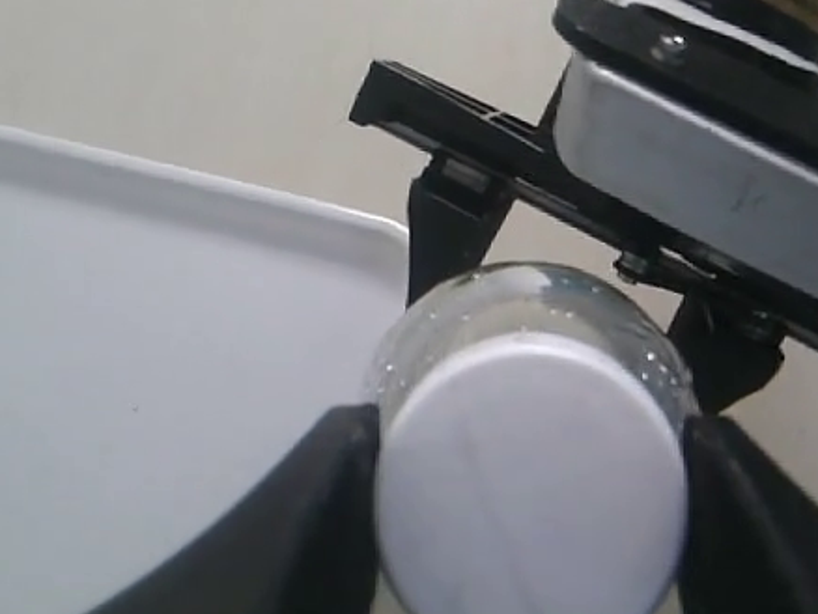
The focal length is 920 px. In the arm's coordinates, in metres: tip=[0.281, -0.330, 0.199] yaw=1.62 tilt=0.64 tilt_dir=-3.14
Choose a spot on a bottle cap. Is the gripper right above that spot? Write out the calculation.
Bottle cap: at (529, 499)
Going straight down, the gripper lands at: (509, 491)
Error right in the picture ≈ -0.002 m
Error up in the picture ≈ -0.002 m
Picture right, in the arm's axes = (cos(yaw), sin(yaw)) = (cos(1.62), sin(1.62)) = (-0.049, 0.999)
Picture up, in the arm's axes = (-sin(yaw), cos(yaw)) = (-0.999, -0.049)
Move = error right × picture right + error up × picture up = -0.002 × (-0.049, 0.999) + (-0.002) × (-0.999, -0.049) = (0.002, -0.002) m
New position = tip + move = (0.281, -0.330) + (0.002, -0.002) = (0.283, -0.332) m
Distance to move = √(0.002² + (-0.002)²) = 0.003 m
Lined up (within 0.02 m)? 0.003 < 0.02, so yes
